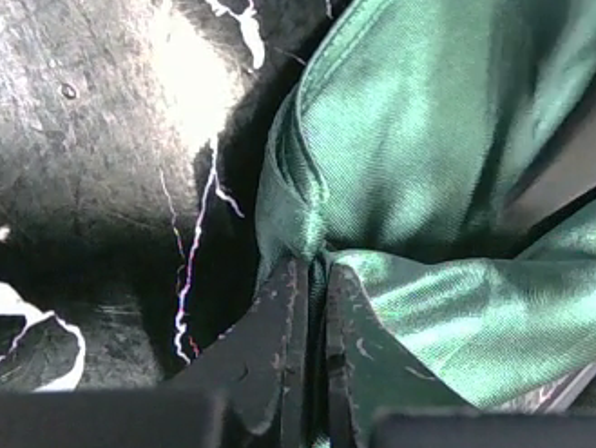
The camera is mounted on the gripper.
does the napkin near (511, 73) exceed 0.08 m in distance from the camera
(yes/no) yes
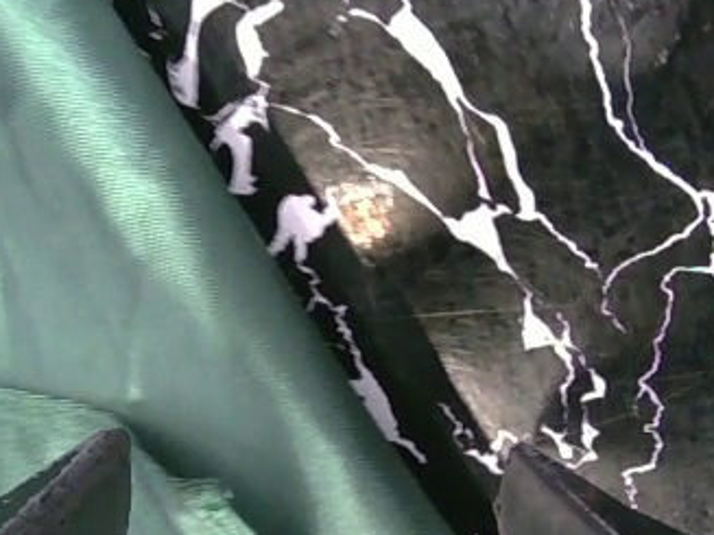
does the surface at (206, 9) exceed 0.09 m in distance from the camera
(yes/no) yes
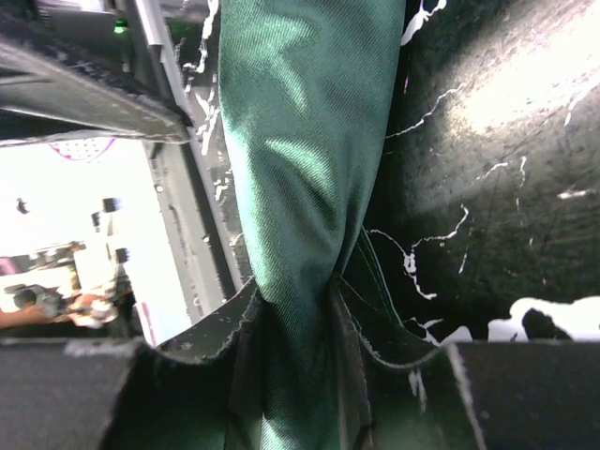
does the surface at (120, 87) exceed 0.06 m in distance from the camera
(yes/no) yes
